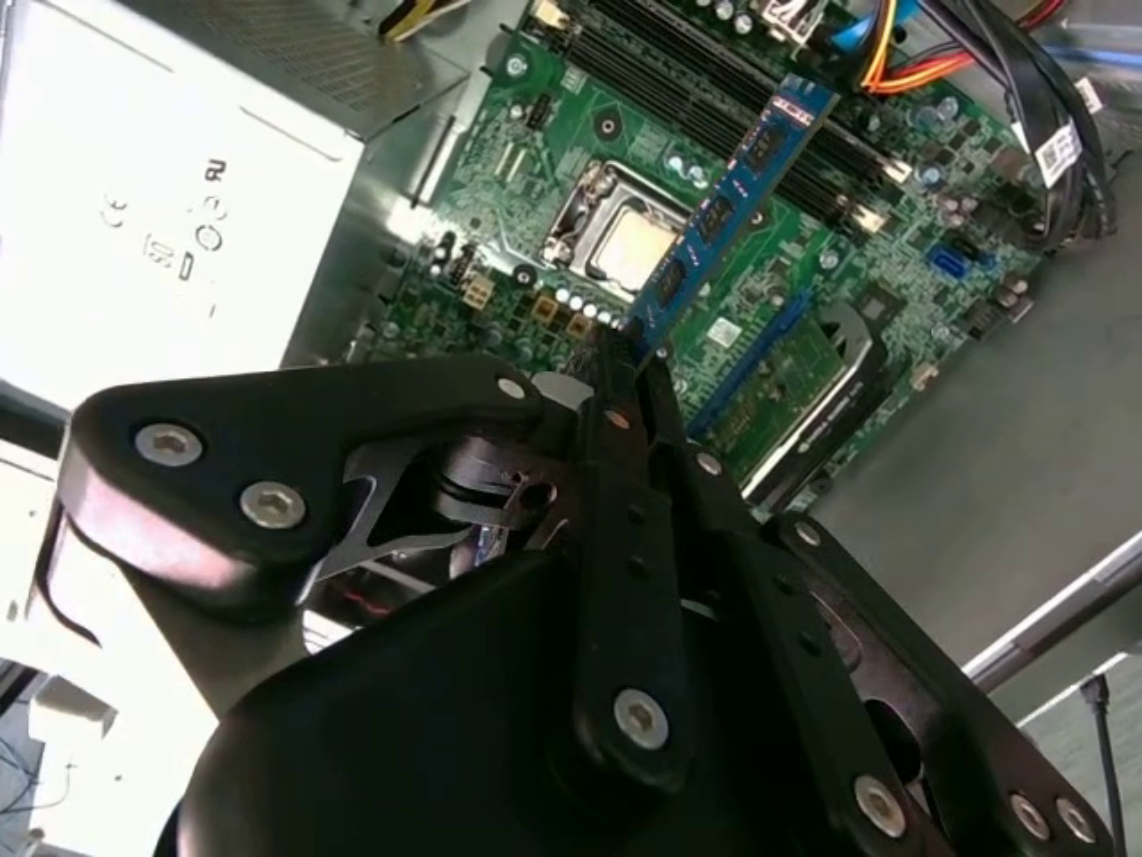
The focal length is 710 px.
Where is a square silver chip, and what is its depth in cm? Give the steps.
Pixel: (616, 227)
Endpoints: (612, 282), (653, 213)
Size in the image = √((653 - 612)² + (282 - 213)²) = 80 px
Real size ≈ 3.5 cm
Distance from the camera = focal length · real size / size in the image = 710 · 3.5 / 80 = 31.1 cm
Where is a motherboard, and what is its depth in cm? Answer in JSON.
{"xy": [536, 159], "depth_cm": 29.9}
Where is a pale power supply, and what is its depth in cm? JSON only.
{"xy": [159, 179], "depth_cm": 16.8}
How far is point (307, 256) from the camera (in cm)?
17.7
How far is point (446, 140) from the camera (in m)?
0.301
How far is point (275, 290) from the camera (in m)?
0.182
